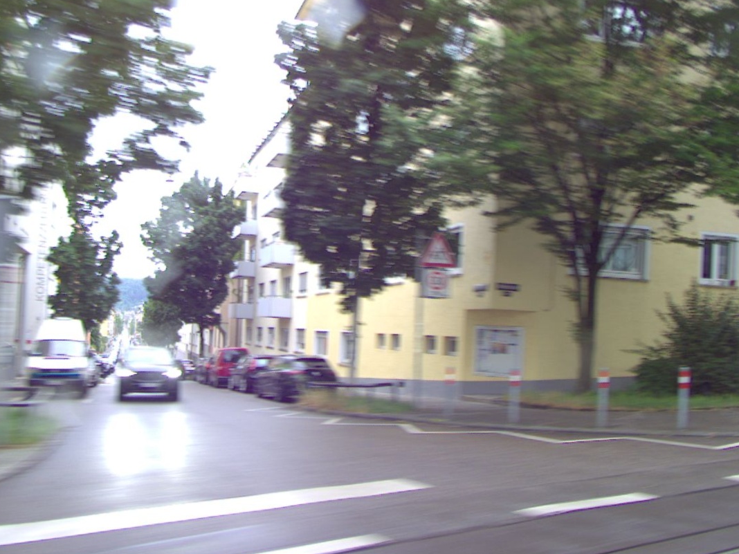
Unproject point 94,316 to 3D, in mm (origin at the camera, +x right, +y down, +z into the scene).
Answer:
(-14518, 1954, 34300)

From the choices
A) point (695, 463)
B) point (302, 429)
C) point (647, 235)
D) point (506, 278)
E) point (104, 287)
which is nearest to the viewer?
point (695, 463)

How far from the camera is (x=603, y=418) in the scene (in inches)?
485

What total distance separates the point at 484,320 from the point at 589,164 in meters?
4.92

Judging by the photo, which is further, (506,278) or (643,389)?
(506,278)

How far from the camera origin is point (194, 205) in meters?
44.8

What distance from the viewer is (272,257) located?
37983 millimetres

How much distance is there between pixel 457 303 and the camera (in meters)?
19.0

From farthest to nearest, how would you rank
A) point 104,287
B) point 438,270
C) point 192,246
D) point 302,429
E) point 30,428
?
point 192,246, point 104,287, point 438,270, point 302,429, point 30,428

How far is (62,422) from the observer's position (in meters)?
10.6

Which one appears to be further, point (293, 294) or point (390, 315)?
point (293, 294)

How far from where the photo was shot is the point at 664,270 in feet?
64.1

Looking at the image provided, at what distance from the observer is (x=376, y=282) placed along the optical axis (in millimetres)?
17469

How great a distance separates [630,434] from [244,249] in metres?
43.9

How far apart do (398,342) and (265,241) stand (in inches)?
706

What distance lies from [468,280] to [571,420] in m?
6.96

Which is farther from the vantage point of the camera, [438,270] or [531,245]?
[531,245]

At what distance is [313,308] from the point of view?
3228 cm

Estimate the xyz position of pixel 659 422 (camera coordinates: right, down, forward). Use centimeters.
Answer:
(464, 231, 1190)

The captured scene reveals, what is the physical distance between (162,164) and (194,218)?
3237cm

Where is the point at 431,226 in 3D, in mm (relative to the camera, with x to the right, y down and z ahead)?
(1442, -1167, 17217)

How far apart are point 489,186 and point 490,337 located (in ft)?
13.9

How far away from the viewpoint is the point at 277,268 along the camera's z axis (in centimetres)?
4131
